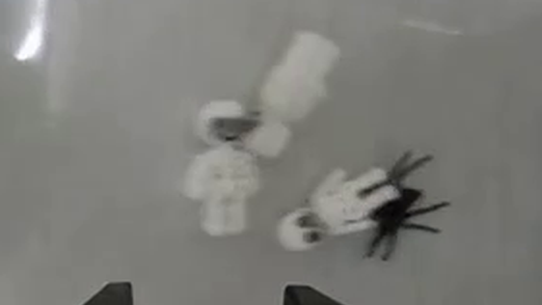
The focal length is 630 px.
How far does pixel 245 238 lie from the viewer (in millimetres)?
180

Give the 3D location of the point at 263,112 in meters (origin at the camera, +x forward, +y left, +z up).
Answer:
(0.175, 0.003, 0.011)

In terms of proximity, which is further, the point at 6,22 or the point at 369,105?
the point at 369,105

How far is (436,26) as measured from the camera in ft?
0.670

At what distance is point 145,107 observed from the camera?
16.2 cm

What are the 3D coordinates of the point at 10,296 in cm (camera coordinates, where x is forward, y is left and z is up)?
(14.9, 6.6, -3.7)

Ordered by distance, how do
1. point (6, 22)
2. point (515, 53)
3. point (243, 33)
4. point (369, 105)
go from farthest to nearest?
1. point (515, 53)
2. point (369, 105)
3. point (243, 33)
4. point (6, 22)

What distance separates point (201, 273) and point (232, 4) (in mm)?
74

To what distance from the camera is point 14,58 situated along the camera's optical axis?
0.144m

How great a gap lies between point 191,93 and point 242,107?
0.051 ft

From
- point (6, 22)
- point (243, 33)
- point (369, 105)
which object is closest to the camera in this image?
point (6, 22)

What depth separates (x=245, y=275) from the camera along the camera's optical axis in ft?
0.595

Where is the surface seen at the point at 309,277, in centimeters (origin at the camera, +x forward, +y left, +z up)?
(19.2, -1.1, -3.8)

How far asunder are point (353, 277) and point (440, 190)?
41 millimetres

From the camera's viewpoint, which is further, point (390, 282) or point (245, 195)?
point (390, 282)

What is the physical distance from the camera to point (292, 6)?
18.0cm

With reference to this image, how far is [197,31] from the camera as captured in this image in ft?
0.548

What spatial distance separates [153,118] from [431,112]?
0.298 feet

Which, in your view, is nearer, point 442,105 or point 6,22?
point 6,22

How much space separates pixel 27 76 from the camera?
146mm

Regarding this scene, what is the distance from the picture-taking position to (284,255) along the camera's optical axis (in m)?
0.187

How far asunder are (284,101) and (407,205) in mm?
58
